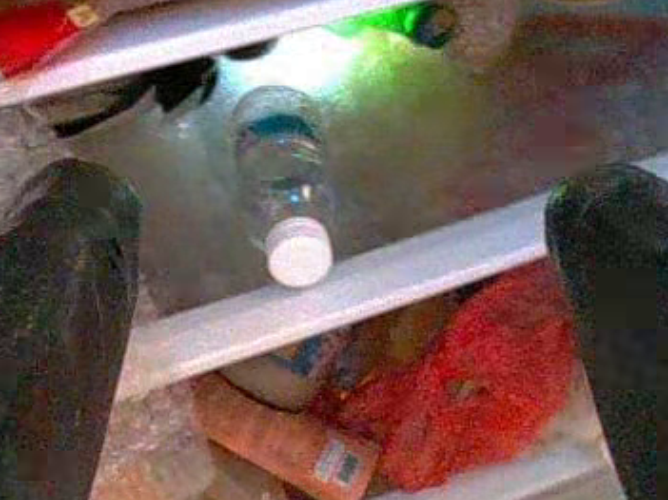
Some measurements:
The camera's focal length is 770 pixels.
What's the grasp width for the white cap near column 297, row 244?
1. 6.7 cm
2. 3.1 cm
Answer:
2
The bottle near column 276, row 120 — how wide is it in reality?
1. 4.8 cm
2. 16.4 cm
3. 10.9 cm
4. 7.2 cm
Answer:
1
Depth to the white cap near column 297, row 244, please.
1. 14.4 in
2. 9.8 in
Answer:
1
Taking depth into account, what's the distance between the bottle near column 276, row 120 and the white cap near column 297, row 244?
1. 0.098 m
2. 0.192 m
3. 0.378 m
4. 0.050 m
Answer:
1
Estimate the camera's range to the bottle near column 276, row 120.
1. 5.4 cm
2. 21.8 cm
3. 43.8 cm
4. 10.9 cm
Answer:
3
